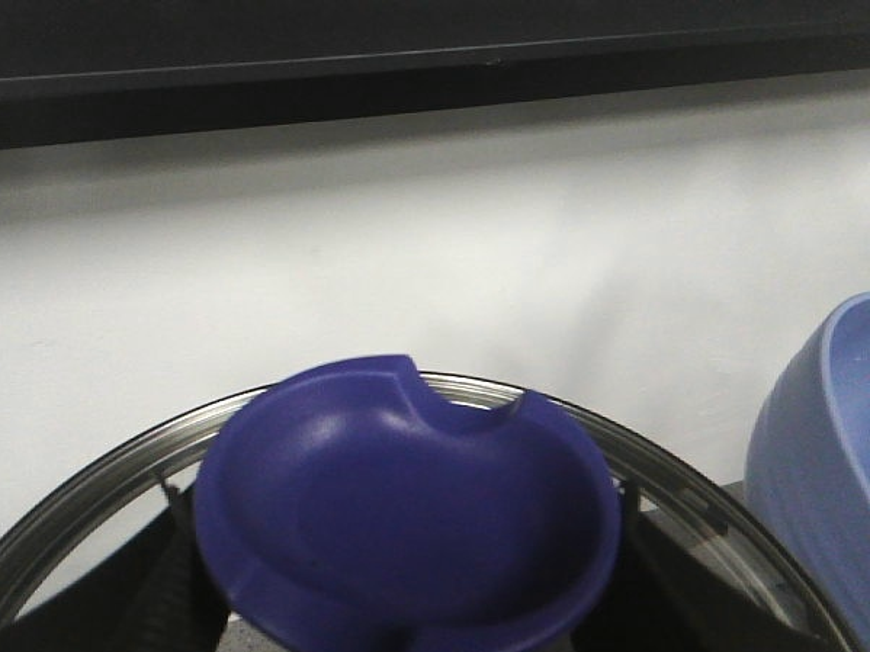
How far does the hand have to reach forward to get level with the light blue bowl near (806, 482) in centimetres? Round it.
about 9 cm

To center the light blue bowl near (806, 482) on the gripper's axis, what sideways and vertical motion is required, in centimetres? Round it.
12 cm to the right, then 5 cm down

